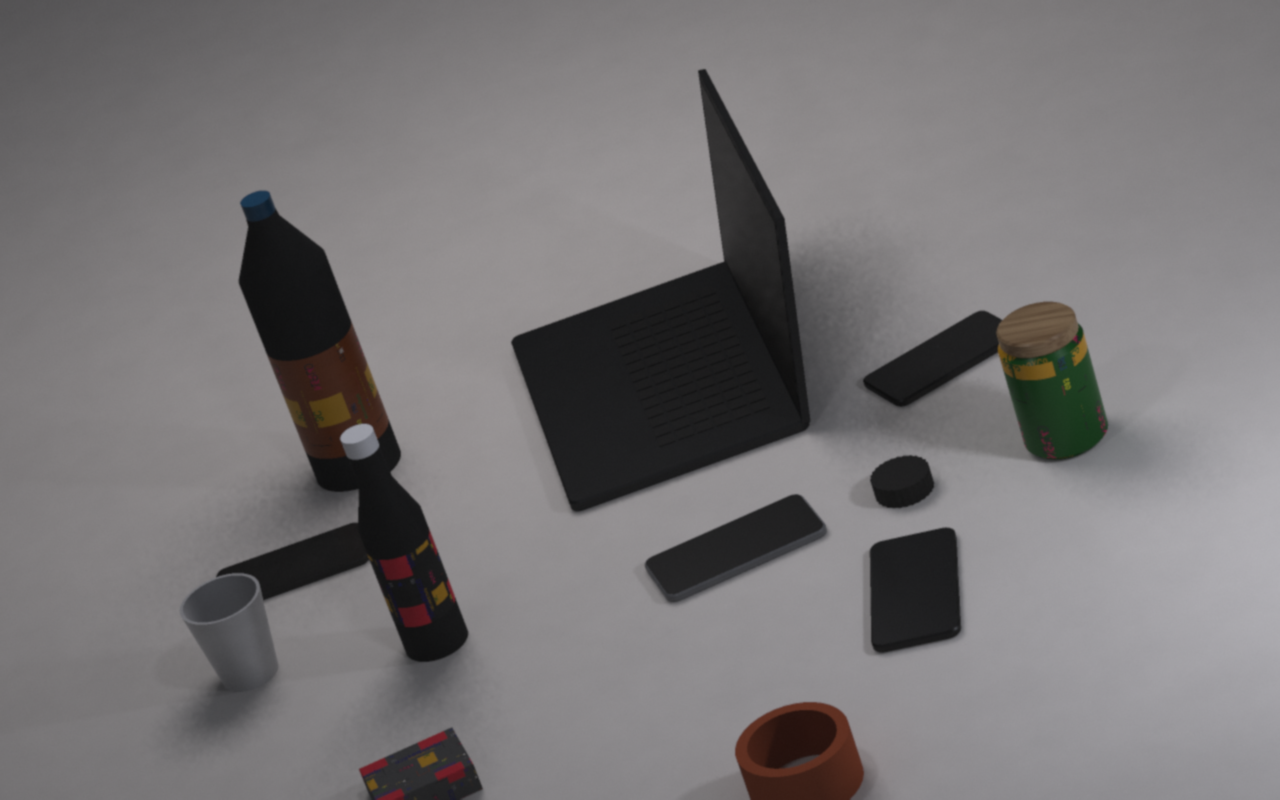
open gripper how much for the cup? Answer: ~0.2ft
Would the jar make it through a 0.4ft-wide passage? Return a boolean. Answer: true
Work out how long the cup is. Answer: ~0.4ft
